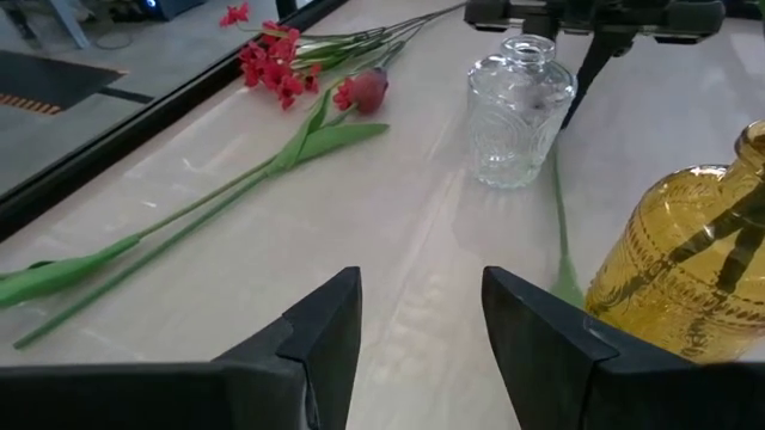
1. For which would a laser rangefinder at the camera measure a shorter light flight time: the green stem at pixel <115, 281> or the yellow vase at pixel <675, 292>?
The yellow vase.
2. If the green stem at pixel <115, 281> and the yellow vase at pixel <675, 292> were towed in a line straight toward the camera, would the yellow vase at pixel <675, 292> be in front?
Yes.
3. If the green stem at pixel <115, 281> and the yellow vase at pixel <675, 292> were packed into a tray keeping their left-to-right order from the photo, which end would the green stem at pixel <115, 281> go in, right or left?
Left.
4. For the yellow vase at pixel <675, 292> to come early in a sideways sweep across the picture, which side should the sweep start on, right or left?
Right.
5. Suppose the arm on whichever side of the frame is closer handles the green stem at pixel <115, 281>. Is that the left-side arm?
Yes.
